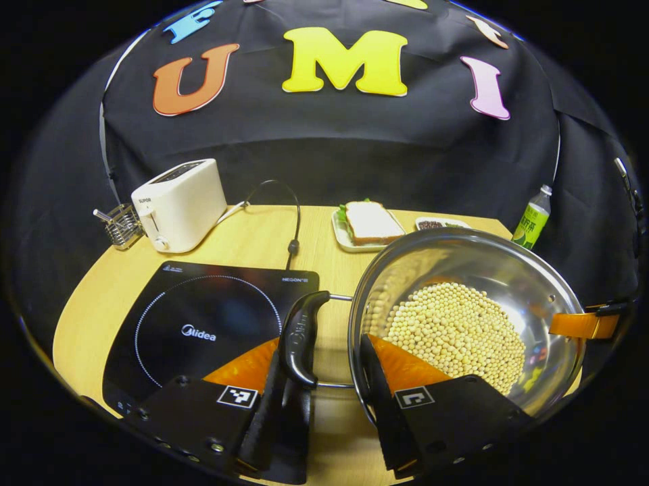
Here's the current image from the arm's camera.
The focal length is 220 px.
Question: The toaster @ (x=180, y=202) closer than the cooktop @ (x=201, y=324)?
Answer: no

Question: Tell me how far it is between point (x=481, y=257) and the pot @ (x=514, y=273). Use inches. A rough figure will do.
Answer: 2 in

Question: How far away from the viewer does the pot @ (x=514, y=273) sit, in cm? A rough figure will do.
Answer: 18 cm

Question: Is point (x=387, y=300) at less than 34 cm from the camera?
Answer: yes

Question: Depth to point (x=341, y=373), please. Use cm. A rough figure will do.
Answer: 19 cm

